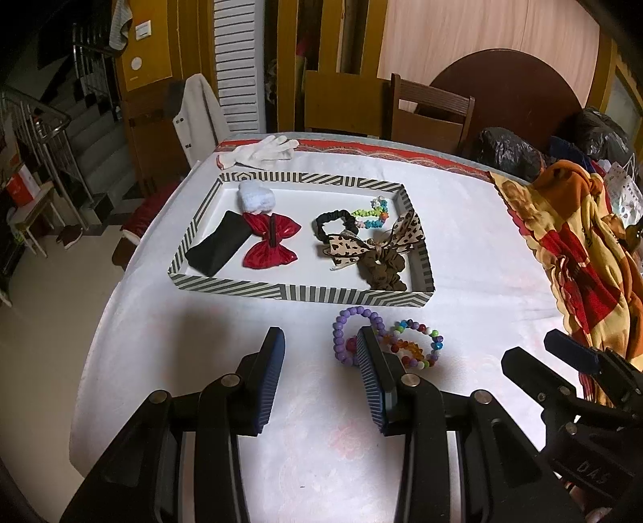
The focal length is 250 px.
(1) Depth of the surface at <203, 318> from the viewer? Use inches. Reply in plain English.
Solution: The depth of the surface at <203, 318> is 10.8in.
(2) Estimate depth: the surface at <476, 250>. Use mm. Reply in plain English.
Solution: The surface at <476, 250> is at a depth of 377mm.
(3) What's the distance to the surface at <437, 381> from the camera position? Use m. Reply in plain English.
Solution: The distance between the lens and the surface at <437, 381> is 0.244m.
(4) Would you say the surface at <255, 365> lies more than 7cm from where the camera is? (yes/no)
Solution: yes
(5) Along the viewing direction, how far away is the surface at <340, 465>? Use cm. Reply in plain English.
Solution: The estimated depth of the surface at <340, 465> from the camera is 18.8cm.
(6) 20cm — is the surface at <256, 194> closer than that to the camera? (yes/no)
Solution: no
